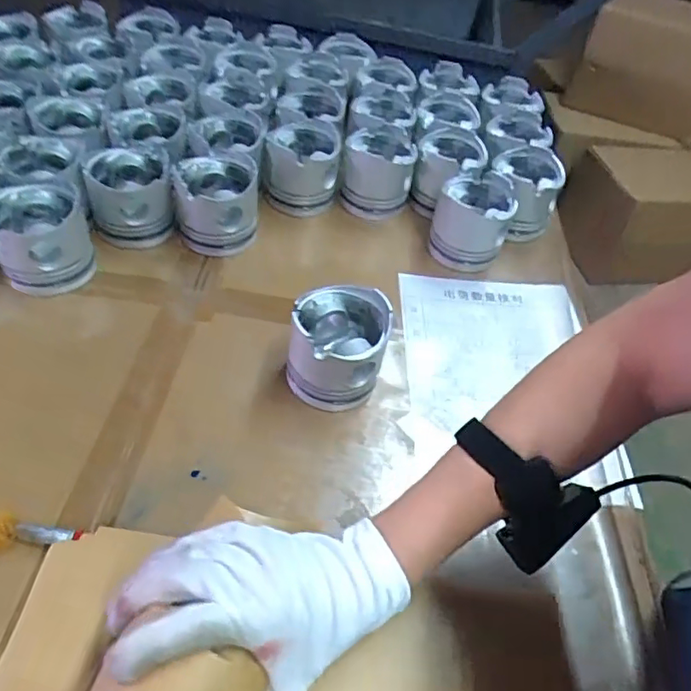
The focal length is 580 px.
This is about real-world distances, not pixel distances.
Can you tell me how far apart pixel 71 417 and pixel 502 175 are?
605mm

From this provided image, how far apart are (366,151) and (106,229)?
34.8 centimetres

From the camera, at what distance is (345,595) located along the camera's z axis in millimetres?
346

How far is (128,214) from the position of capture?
678mm

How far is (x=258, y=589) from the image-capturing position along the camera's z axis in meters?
0.331

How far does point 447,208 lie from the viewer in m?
0.718

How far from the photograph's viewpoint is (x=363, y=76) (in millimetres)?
972

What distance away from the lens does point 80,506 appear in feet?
1.569

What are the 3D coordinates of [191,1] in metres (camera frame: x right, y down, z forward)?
(-0.628, -1.403, 2.355)

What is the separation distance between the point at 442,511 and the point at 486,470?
39mm

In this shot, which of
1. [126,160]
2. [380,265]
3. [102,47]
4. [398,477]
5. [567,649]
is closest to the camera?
[567,649]

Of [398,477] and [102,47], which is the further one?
[102,47]

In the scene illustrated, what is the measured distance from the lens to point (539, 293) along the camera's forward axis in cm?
73.0

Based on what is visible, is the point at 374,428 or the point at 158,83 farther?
the point at 158,83

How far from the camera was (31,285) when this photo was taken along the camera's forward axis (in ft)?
2.037

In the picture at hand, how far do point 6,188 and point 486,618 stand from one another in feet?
2.070

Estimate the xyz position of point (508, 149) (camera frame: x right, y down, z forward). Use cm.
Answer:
(23.6, -28.4, 83.7)

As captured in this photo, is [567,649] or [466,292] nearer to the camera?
[567,649]

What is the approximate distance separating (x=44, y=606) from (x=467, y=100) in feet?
2.959

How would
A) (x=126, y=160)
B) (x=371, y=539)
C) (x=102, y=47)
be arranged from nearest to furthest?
(x=371, y=539)
(x=126, y=160)
(x=102, y=47)

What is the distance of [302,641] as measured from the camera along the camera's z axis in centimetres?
33.2

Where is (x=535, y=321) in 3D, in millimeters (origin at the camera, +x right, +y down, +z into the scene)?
(225, -28, 684)

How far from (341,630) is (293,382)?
267mm
